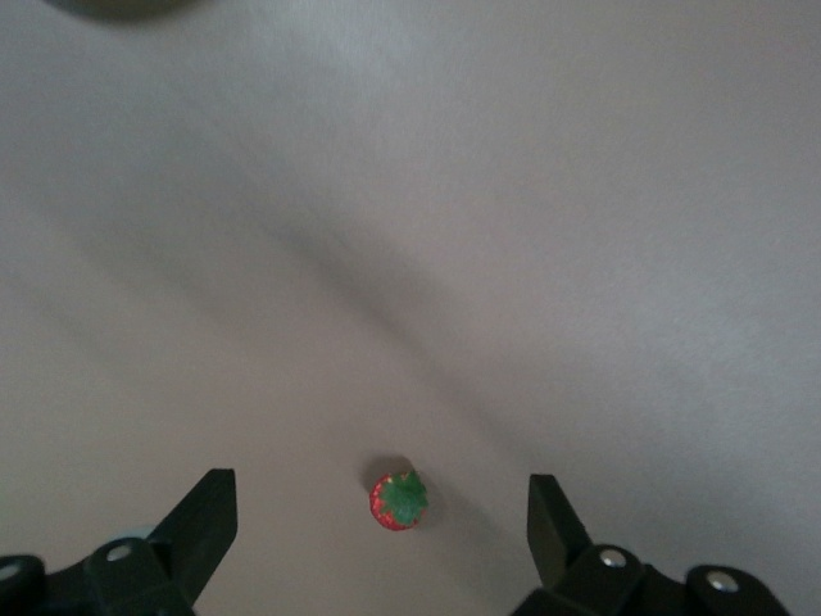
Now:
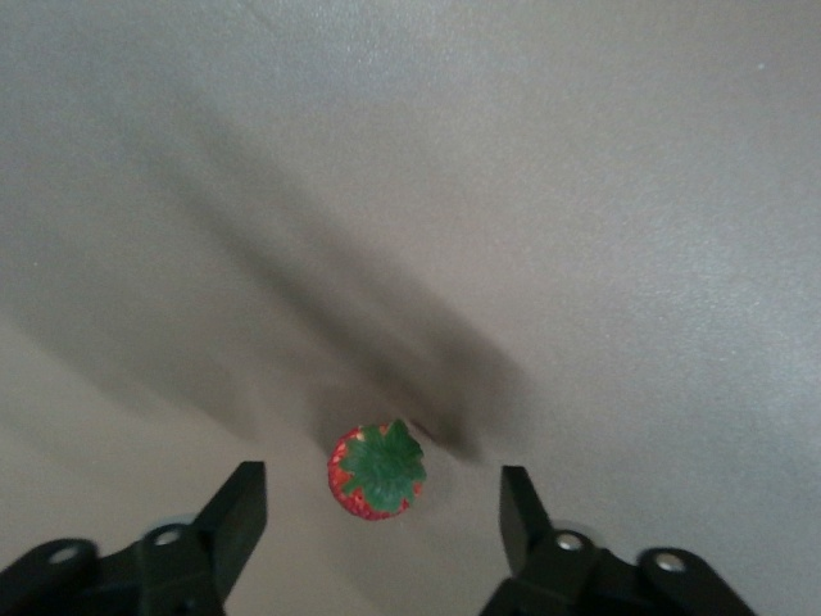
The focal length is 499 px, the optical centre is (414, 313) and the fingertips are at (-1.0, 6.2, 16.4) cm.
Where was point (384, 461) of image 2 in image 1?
[403, 495]
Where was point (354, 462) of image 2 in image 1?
[386, 495]
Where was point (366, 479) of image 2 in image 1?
[393, 505]
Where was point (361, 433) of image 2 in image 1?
[390, 478]
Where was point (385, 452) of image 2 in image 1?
[404, 490]
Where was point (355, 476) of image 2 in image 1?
[387, 503]
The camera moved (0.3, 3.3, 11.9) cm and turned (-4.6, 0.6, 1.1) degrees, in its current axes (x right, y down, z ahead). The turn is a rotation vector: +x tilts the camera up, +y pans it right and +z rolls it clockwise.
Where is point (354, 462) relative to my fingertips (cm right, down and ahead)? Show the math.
Match in image 1: (386, 495)
Lens distortion: small
With the camera's turn undone = (386, 495) rotated by (4.6, -0.6, -1.1) degrees = (385, 451)
Disparity in x = 385 - 354 = 31 px
Pixels from centre = 385 - 414 = -29 px
Depth = (focal length * move right - pixels from centre * move ahead) / disparity = (499 * 0.3 - (-29) * 11.9) / 31 = (149.7 - (-345.1)) / 31 = 494.8 / 31 = 16.0 cm
Right of the camera = (x - centre x) * depth / focal length = (354 - 414) * 16.0 / 499 = -1.9 cm
Down from the camera = (y - centre y) * depth / focal length = (462 - 313) * 16.0 / 499 = 4.8 cm
Offset = (right, down, depth) - fingertips = (-1.9, 4.8, 16.0) - (-1.0, 6.2, 16.4) = (-0.9, -1.4, -0.4) cm
Is that point where the fingertips would close? maybe
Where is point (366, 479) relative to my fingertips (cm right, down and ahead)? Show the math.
Match in image 1: (393, 505)
Lens distortion: small
With the camera's turn undone = (393, 505) rotated by (4.6, -0.6, -1.1) degrees = (392, 461)
Disparity in x = 392 - 366 = 26 px
Pixels from centre = 392 - 414 = -22 px
Depth = (focal length * move right - pixels from centre * move ahead) / disparity = (499 * 0.3 - (-22) * 11.9) / 26 = (149.7 - (-261.8)) / 26 = 411.5 / 26 = 15.8 cm
Right of the camera = (x - centre x) * depth / focal length = (366 - 414) * 15.8 / 499 = -1.5 cm
Down from the camera = (y - centre y) * depth / focal length = (479 - 313) * 15.8 / 499 = 5.3 cm
Offset = (right, down, depth) - fingertips = (-1.5, 5.3, 15.8) - (-1.0, 6.2, 16.4) = (-0.5, -0.9, -0.6) cm
Is that point where the fingertips would close? maybe
